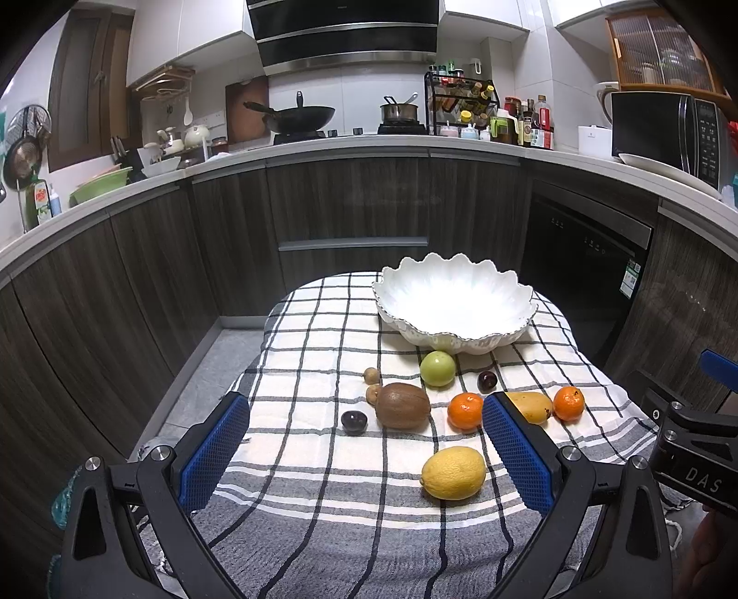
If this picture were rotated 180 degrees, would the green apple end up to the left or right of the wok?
left
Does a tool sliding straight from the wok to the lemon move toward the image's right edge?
yes
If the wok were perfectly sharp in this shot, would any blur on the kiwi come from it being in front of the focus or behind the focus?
in front of the focus
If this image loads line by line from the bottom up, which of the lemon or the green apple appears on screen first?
the lemon
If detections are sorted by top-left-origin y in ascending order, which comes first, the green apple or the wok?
the wok
